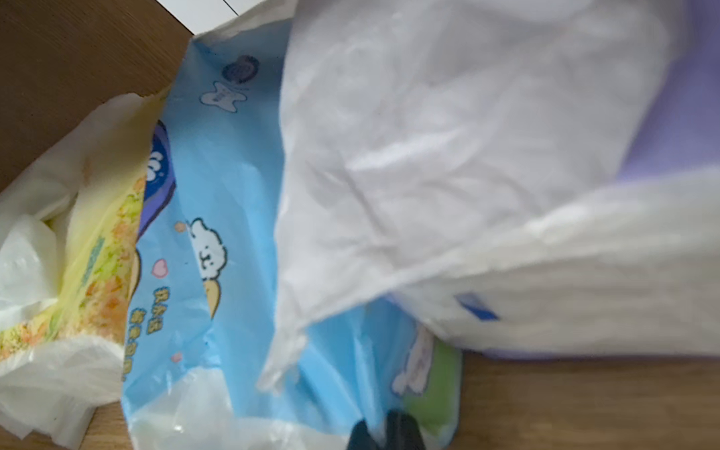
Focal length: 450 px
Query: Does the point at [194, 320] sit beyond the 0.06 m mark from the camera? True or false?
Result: true
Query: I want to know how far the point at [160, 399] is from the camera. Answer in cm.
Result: 11.9
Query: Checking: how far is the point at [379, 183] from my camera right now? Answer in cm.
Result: 6.9
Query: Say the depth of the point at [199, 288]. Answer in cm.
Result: 11.7
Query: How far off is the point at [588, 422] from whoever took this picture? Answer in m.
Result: 0.094
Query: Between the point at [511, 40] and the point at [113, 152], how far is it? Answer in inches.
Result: 6.9
